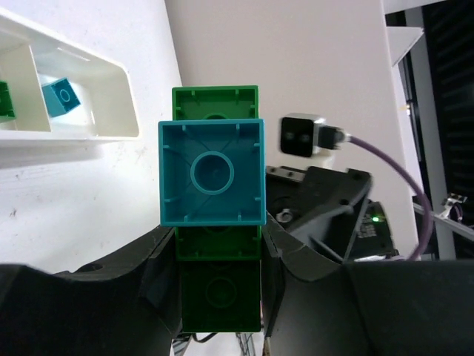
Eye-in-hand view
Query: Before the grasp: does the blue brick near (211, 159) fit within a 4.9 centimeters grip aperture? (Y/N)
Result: Y
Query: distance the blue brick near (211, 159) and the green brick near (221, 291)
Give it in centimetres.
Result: 5.2
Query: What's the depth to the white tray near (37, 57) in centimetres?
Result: 28.0
